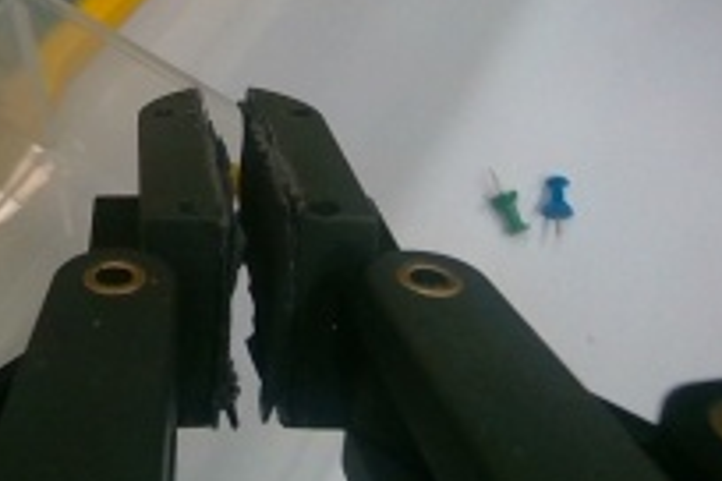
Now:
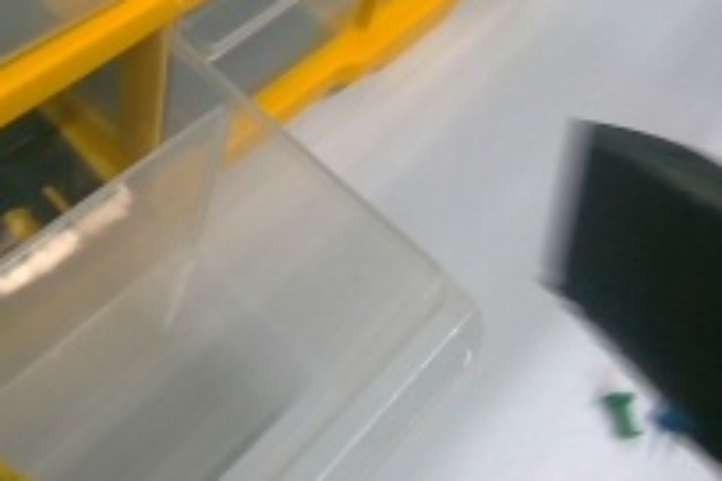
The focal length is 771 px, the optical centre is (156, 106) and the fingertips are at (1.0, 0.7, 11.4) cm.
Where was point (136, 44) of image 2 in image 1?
out of view
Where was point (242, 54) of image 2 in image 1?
out of view
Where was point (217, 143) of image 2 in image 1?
[26, 37]
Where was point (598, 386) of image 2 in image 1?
[484, 191]
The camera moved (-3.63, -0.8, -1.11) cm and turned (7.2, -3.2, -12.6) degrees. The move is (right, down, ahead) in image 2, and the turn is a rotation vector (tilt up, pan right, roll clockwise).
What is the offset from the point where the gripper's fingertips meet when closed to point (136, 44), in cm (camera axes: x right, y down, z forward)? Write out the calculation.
Same point in image 1: out of view, so can't triangulate
Depth by eye ≈ 20.8 cm
Right of the camera = (x − centre x) × depth ÷ focal length = (136 − 156) × 20.8 ÷ 771 = -0.5 cm
Down from the camera = (y − centre y) × depth ÷ focal length = (44 − 106) × 20.8 ÷ 771 = -1.7 cm
Offset = (right, down, depth) − fingertips = (-0.5, -1.7, 20.8) − (1.0, 0.7, 11.4) = (-1.5, -2.4, 9.4) cm
Between the fingers? no
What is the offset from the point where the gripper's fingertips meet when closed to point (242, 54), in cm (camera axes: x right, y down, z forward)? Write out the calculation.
Same point in image 1: out of view, so can't triangulate
Depth by eye ≈ 26.6 cm
Right of the camera = (x − centre x) × depth ÷ focal length = (242 − 156) × 26.6 ÷ 771 = 3.0 cm
Down from the camera = (y − centre y) × depth ÷ focal length = (54 − 106) × 26.6 ÷ 771 = -1.8 cm
Offset = (right, down, depth) − fingertips = (3.0, -1.8, 26.6) − (1.0, 0.7, 11.4) = (2.0, -2.5, 15.2) cm
Between the fingers? no
